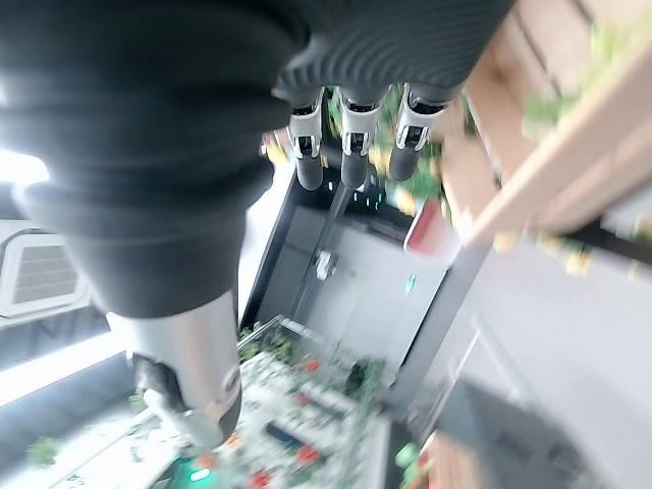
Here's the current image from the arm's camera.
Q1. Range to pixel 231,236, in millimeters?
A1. Depth: 66 millimeters.

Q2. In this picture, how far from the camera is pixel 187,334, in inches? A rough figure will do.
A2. I'd estimate 3 inches.

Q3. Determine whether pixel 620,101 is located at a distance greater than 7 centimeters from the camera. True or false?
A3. true

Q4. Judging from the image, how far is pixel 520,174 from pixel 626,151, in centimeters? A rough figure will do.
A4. Around 8 centimeters, point to point.

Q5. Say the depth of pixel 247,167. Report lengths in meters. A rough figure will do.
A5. Maybe 0.06 meters.

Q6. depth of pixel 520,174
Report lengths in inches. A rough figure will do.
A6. I'd say 10 inches.

